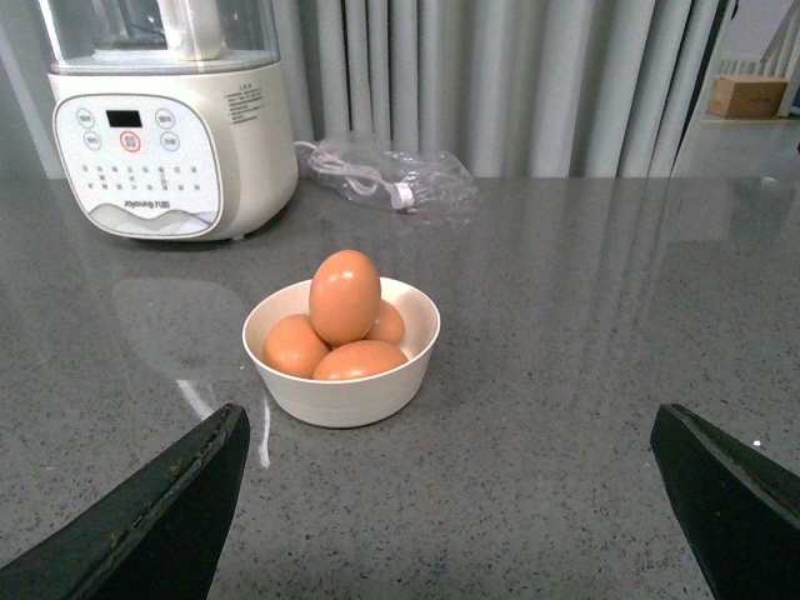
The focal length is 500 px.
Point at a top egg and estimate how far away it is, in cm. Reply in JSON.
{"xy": [345, 284], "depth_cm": 28.0}
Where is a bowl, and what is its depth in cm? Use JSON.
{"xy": [354, 403], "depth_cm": 26.3}
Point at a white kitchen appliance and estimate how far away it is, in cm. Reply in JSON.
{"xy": [173, 128], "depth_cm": 42.2}
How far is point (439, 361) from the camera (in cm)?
34.0
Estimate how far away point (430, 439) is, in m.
0.279
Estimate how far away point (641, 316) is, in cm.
38.9
